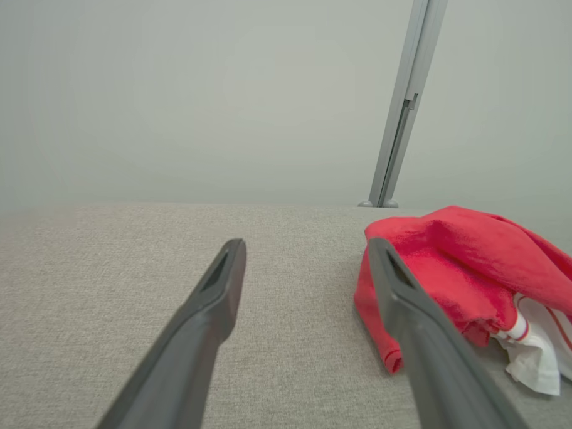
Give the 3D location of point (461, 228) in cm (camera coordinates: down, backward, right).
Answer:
(1.0, -20.9, 12.5)

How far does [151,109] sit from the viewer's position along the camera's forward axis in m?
0.644

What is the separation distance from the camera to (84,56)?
59.2cm

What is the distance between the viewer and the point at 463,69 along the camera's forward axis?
25.18 inches

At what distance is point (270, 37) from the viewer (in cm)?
59.3

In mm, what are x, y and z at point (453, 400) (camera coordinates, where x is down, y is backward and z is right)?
(34, -52, 30)

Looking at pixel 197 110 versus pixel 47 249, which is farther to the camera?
pixel 197 110

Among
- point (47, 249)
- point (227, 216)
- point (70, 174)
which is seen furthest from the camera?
point (70, 174)

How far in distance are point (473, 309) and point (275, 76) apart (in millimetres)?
574

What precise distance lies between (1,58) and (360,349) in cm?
77.4

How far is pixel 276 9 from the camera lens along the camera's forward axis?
1.875 ft

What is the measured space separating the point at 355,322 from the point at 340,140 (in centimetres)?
52.0

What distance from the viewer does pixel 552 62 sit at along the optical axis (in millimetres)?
632

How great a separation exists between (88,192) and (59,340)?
577mm

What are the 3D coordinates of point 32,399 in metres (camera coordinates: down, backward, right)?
(0.114, -0.192, -0.157)

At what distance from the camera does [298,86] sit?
2.088ft

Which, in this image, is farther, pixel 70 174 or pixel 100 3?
pixel 70 174

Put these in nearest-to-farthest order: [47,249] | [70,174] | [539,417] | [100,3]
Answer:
[539,417] < [47,249] < [100,3] < [70,174]

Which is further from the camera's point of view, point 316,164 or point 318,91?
point 316,164

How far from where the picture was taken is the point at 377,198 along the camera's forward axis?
0.780 m

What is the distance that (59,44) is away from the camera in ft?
1.901

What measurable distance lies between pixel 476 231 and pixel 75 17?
0.708 m

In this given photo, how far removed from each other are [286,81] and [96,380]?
0.583 metres
